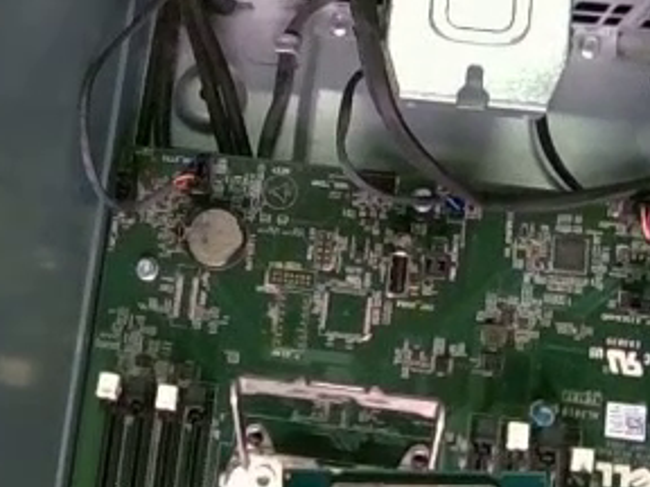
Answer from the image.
(1) How far does the cpu cover at pixel (339, 393) lie from the point of view of this shot? A rough figure will do.
Solution: 31 cm
(2) Could you estimate how far the point at (159, 458) is from the camera? A rough figure will do.
Solution: 31 cm
(3) Report the depth value at the point at (587, 208). A rough figure will do.
Solution: 31 cm
(4) If you measured straight from the point at (642, 199) to the cpu cover at pixel (339, 393) with a ruler, what would you get? A rough figure will do.
Solution: 12 cm
(5) how far away is the point at (220, 328) from the camera in this shot
A rough figure will do.
Solution: 31 cm
(6) The point at (642, 199) is how far from the camera? A rough figure will do.
Solution: 31 cm
